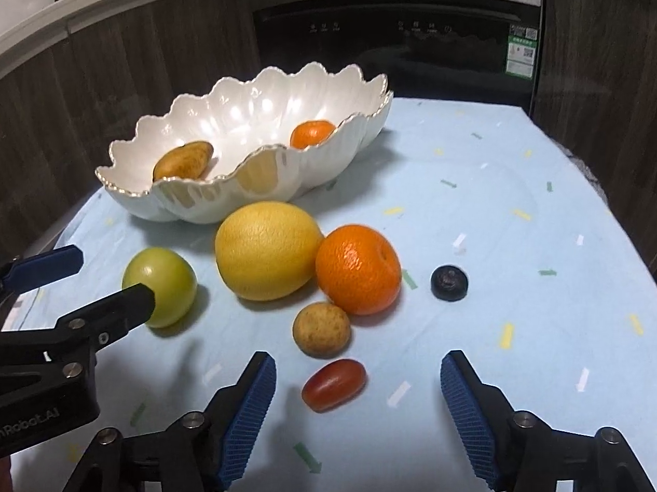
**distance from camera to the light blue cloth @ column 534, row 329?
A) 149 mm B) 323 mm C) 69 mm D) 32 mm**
A

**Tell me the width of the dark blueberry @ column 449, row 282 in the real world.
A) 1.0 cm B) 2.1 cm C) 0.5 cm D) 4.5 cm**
B

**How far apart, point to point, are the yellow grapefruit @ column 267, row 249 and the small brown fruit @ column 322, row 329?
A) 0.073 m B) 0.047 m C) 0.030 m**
B

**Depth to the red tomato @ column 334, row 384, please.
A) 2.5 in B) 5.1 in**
B

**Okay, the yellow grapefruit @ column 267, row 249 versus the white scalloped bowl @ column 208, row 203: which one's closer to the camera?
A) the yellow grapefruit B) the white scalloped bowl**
A

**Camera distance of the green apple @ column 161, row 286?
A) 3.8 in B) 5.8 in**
B

